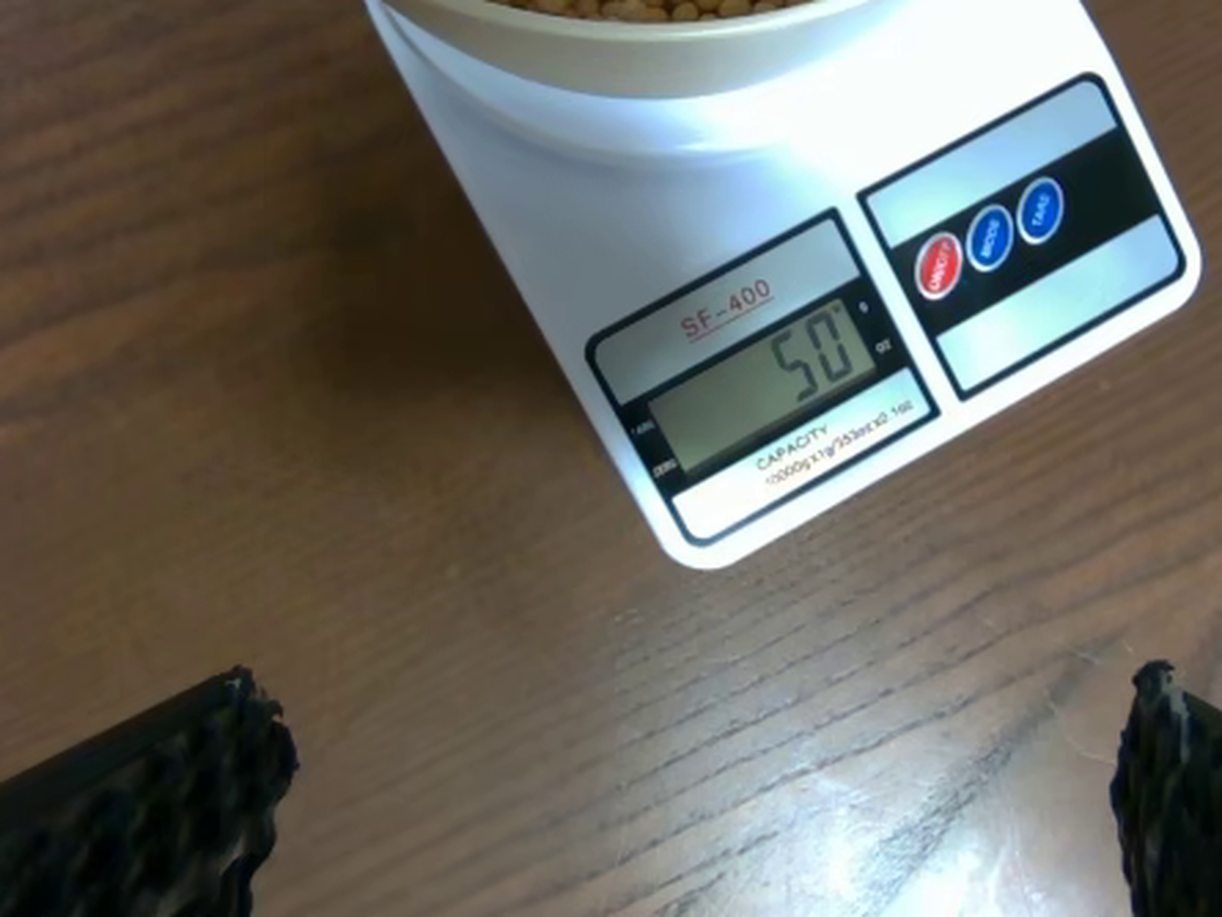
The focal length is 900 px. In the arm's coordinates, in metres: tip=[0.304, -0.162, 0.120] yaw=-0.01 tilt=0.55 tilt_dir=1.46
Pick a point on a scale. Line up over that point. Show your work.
Scale: at (827, 253)
Going straight down, the gripper lands at: (673, 609)
Error right in the picture ≈ 0.035 m
Error up in the picture ≈ 0.085 m
Picture right, in the arm's axes = (cos(yaw), sin(yaw)) = (cos(-0.01), sin(-0.01)) = (1.000, -0.010)
Picture up, in the arm's axes = (-sin(yaw), cos(yaw)) = (0.010, 1.000)
Move = error right × picture right + error up × picture up = 0.035 × (1.000, -0.010) + 0.085 × (0.010, 1.000) = (0.036, 0.085) m
Goal = tip + move = (0.304, -0.162) + (0.036, 0.085) = (0.340, -0.077) m
Length of the move = √(0.036² + 0.085²) = 0.092 m
Lined up before moving (within 0.02 m)? 0.092 ≥ 0.02, so no
